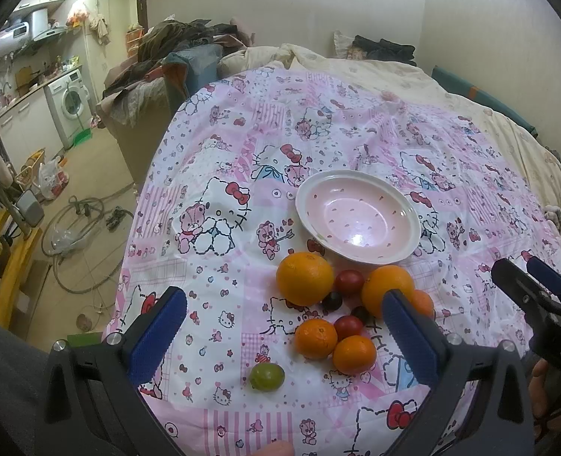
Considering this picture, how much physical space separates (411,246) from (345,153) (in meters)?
0.239

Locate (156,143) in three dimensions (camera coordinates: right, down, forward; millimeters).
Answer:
(-457, -309, 716)

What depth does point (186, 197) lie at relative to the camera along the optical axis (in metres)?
0.335

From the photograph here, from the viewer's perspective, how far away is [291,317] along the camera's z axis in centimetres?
23.7

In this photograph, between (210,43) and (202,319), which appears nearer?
(202,319)

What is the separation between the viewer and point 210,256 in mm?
267

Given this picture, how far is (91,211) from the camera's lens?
38.68 inches

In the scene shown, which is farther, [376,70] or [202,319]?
[376,70]

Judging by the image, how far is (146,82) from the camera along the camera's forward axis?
22.87 inches

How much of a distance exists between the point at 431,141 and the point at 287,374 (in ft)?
2.158

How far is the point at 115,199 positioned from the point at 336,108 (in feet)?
3.872

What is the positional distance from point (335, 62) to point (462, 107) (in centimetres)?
76.1

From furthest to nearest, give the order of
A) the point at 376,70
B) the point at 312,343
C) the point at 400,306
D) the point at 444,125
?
the point at 376,70 → the point at 444,125 → the point at 312,343 → the point at 400,306

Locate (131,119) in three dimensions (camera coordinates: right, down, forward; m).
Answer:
(-0.500, -0.359, 0.590)

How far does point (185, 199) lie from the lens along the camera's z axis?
13.19 inches

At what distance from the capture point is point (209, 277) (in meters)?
0.248

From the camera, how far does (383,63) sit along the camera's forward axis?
3.376 feet

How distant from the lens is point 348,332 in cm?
21.6

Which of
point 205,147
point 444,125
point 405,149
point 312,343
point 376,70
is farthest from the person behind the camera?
point 376,70

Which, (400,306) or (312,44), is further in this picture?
(312,44)

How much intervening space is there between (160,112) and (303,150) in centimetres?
53.4

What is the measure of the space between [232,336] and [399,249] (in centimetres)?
24.2

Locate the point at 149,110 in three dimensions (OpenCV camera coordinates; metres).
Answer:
(-0.445, -0.393, 0.611)
